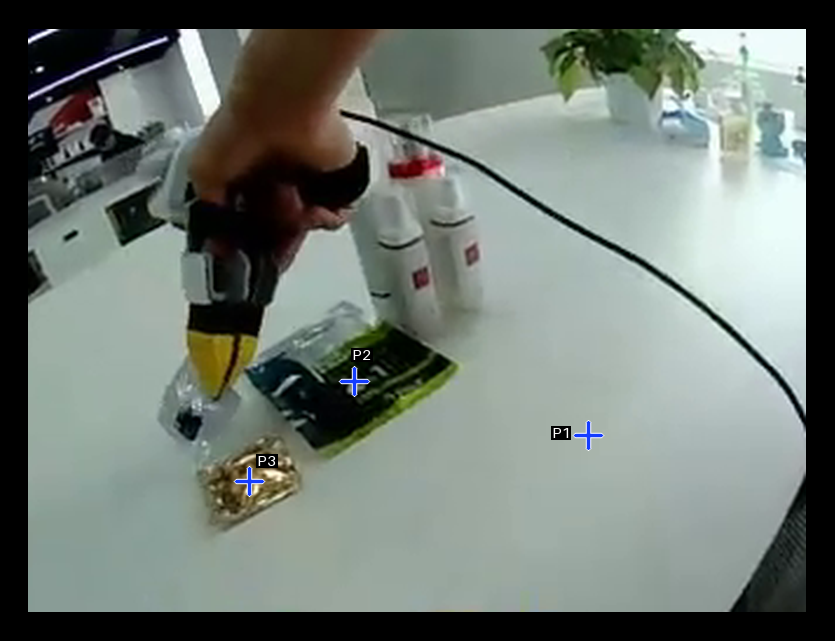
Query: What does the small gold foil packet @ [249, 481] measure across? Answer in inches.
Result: About 2.4 inches across.
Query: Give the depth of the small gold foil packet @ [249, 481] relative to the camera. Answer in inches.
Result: 12.3 inches, roughly.
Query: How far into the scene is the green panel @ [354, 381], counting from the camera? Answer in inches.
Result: Approximately 14.3 inches.
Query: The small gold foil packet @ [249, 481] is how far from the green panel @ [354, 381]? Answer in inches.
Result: Roughly 4.3 inches.
